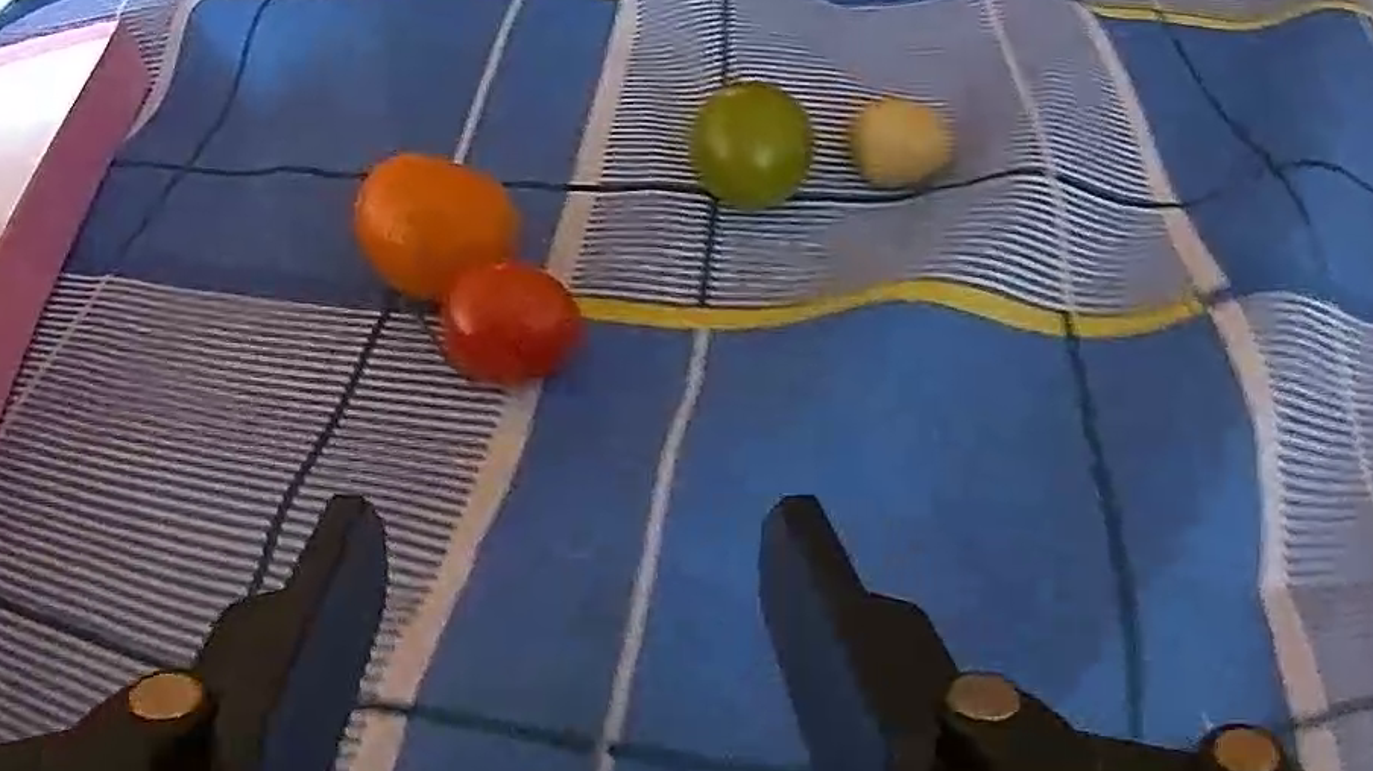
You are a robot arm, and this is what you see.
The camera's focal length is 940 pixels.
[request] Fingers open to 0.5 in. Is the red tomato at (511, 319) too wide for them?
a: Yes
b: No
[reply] a: Yes
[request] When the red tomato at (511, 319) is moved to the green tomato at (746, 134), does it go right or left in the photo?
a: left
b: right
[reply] b: right
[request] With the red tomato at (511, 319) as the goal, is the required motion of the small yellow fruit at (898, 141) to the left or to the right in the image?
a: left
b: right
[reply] a: left
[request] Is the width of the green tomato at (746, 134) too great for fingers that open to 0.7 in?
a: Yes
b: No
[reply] a: Yes
